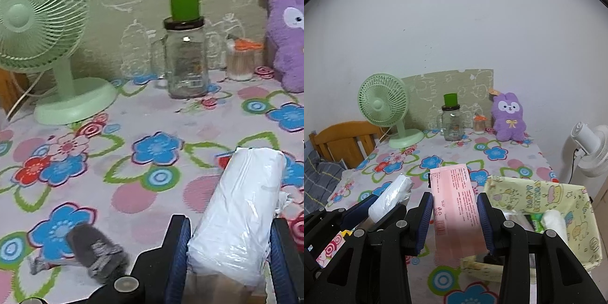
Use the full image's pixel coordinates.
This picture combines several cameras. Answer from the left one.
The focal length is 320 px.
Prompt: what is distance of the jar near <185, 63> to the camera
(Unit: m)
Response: Close to 0.528 m.

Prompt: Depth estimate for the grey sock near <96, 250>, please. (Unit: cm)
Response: 26.3 cm, roughly.

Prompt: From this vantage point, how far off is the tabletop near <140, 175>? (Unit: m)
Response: It's roughly 0.408 m from the lens.

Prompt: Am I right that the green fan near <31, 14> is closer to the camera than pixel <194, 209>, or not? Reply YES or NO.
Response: NO.

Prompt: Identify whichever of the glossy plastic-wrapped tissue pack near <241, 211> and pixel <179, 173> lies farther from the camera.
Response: Pixel <179, 173>, I'd say.

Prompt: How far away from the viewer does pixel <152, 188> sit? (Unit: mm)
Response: Roughly 383 mm.

